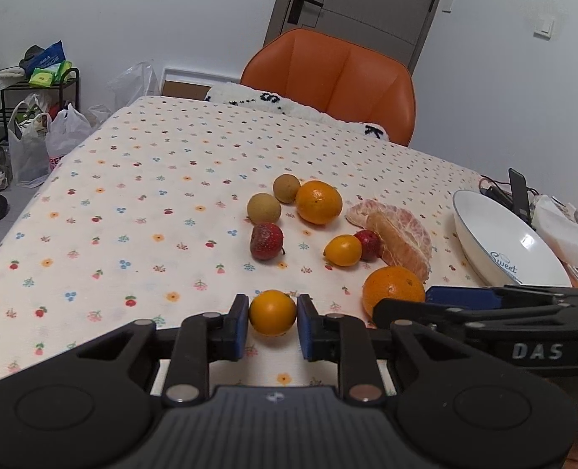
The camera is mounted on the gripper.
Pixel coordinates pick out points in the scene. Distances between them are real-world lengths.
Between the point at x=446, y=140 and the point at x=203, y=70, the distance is one hundred thirty centimetres.
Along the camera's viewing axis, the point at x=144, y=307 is sixteen centimetres out.
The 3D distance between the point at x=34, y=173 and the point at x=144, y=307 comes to one hundred fifty-six centimetres.
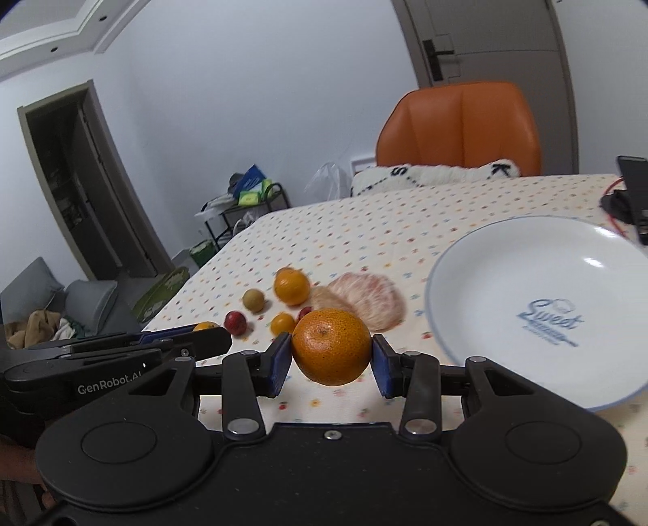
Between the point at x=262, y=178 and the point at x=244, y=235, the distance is one hundred fifty-four centimetres.
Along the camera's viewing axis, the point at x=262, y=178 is one hundred ninety-six centimetres out.
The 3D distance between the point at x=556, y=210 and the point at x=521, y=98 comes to forty-two centimetres.
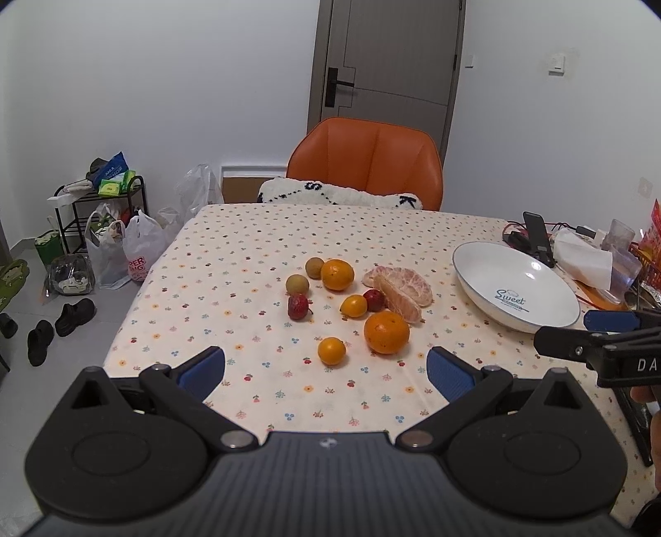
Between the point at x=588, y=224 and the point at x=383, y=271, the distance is ninety-nine centimetres.
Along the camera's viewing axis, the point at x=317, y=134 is ninety centimetres out.
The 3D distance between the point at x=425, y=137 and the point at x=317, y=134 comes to thirty-four centimetres.
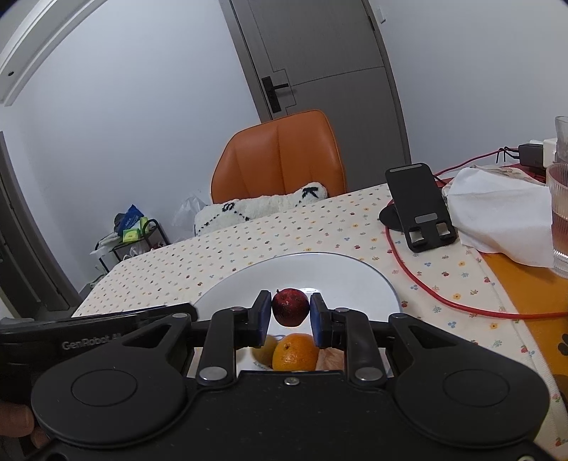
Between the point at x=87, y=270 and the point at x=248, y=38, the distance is two hundred fifty-eight centimetres.
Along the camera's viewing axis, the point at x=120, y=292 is forty-three centimetres out.
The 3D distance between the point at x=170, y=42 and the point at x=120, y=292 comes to one hundred sixty-eight centimetres.
